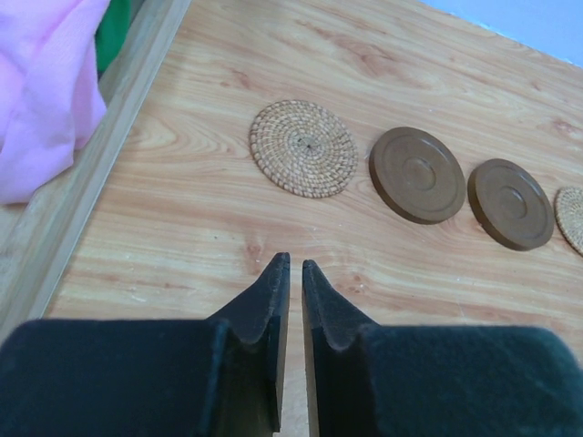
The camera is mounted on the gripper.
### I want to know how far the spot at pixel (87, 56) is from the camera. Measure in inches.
7.3 in.

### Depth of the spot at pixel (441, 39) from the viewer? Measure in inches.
19.1 in.

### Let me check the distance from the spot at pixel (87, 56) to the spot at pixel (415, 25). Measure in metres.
0.441 m.

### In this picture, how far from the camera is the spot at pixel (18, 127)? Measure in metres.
0.187 m.

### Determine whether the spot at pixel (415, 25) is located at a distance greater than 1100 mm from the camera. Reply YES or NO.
NO.

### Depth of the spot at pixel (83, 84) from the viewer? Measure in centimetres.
18.9 cm.

